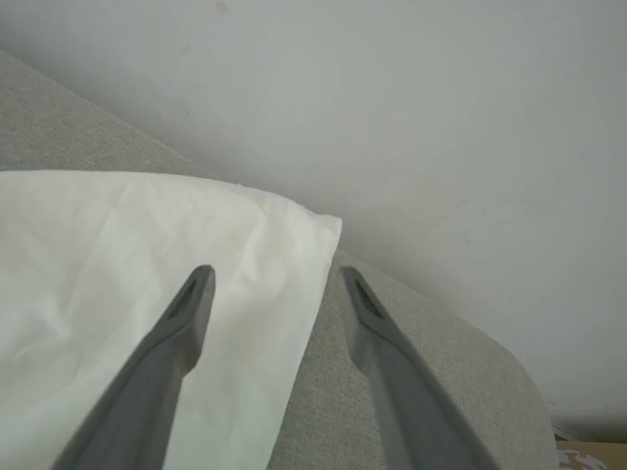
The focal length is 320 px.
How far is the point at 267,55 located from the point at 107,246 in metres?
0.187

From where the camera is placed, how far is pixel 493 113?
25.2cm

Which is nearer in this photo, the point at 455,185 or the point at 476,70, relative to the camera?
the point at 476,70

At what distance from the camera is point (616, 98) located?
226 millimetres

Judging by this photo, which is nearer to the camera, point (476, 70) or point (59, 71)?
point (476, 70)

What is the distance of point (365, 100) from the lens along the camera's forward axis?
0.264 metres

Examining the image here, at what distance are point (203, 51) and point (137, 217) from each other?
0.161 m

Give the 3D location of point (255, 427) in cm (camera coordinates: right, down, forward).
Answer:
(-3.0, 9.9, 16.3)

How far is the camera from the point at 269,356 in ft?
0.608

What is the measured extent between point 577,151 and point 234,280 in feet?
0.901

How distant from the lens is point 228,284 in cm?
19.1

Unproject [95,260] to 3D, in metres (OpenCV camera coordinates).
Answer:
(-0.116, 0.014, 0.159)

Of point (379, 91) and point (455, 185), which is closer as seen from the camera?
point (379, 91)

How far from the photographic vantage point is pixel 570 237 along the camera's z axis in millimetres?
330

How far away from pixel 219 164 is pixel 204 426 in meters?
0.273

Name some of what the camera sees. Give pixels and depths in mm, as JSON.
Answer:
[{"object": "wall", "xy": [449, 97], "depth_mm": 249}]

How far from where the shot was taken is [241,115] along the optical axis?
0.979ft

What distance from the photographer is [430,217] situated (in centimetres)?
35.0
